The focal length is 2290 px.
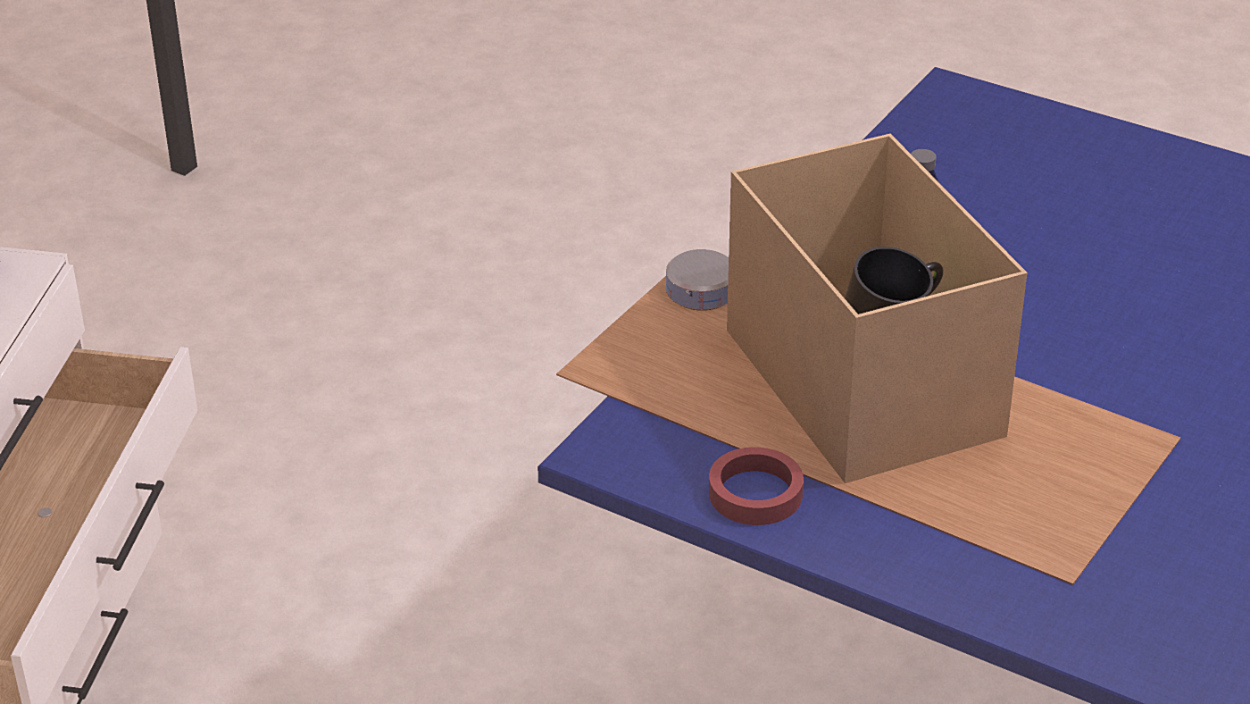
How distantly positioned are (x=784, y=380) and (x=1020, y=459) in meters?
0.273

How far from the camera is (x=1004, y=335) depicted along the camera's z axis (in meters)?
2.425

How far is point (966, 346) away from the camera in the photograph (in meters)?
2.411

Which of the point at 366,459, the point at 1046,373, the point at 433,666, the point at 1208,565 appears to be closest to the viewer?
the point at 1208,565

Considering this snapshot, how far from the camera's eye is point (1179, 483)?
2457mm

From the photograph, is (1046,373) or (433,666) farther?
(433,666)

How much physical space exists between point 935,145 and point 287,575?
1234 millimetres

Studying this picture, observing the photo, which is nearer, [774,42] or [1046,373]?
[1046,373]

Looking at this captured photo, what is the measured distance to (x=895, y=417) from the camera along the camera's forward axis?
2.430 metres

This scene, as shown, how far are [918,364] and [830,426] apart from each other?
12.4 cm

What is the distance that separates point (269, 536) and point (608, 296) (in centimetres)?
83.5

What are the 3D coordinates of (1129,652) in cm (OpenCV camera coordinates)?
(49.7, 29.6, 225.4)

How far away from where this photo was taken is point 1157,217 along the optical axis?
112.85 inches

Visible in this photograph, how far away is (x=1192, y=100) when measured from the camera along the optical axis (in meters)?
4.656

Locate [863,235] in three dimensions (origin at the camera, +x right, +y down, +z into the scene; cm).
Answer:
(27.9, -13.6, 267.3)

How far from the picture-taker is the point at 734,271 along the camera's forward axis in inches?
102.70

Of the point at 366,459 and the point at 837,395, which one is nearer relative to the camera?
the point at 837,395

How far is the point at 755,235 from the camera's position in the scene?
2.522 m

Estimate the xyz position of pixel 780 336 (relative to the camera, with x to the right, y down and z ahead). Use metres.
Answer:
(0.172, -0.017, 2.525)

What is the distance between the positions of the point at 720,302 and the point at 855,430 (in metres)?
0.346

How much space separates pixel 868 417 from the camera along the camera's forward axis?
2.413 m

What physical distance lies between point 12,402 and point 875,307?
47.82 inches

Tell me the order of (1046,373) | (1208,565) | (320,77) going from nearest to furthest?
1. (1208,565)
2. (1046,373)
3. (320,77)
